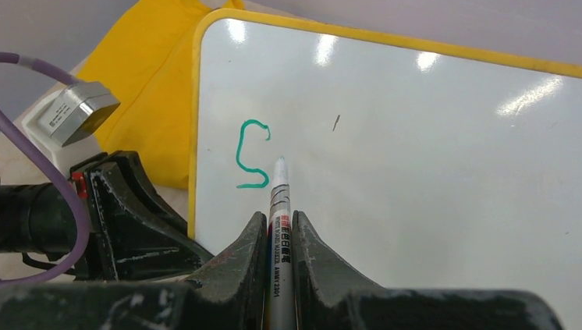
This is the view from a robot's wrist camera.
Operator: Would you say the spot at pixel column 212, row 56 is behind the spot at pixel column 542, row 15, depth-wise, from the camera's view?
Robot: no
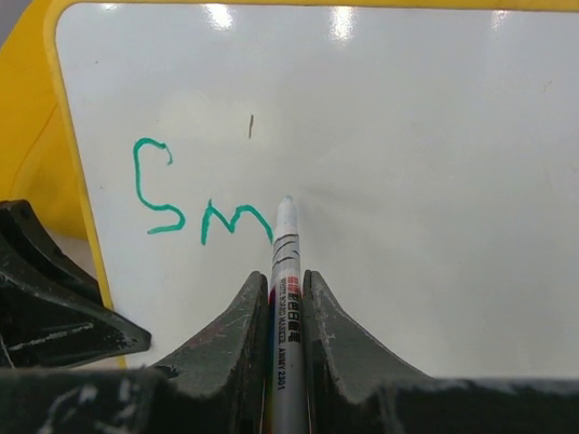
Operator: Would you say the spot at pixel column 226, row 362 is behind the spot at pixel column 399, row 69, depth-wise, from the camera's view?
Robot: no
